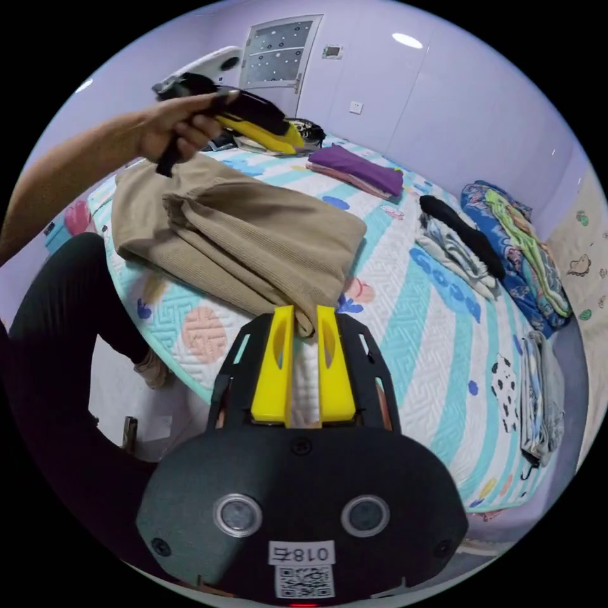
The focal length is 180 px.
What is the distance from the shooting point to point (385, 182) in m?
0.44

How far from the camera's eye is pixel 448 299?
0.30m

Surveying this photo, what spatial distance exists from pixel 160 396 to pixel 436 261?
1180mm

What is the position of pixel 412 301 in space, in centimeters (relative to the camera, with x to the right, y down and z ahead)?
(17.8, -1.4, 26.8)

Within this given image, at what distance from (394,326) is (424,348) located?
59 mm

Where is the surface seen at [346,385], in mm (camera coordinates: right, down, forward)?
(17, 32, 70)

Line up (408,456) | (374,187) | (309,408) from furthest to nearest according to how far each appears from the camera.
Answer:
(374,187)
(309,408)
(408,456)

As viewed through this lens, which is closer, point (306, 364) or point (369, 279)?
point (306, 364)

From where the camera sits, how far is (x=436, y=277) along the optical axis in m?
0.34

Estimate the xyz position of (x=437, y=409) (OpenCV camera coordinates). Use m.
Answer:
(0.178, 0.134, 0.180)

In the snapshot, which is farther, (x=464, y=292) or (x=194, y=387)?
(x=464, y=292)

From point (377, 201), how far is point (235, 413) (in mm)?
588

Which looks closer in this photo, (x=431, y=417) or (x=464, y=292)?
(x=431, y=417)

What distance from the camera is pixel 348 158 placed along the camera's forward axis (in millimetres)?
462

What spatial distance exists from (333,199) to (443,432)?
20.40 inches

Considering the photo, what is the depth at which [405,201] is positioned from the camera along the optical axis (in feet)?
1.67

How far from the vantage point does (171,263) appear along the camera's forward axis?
192mm

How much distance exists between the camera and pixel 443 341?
0.24 m

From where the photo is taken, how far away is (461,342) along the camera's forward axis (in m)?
0.25

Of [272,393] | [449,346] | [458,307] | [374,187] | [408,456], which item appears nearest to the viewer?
[408,456]

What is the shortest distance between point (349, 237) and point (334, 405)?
9.66 inches

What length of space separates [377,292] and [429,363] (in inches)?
5.22

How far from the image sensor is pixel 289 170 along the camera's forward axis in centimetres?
47.1
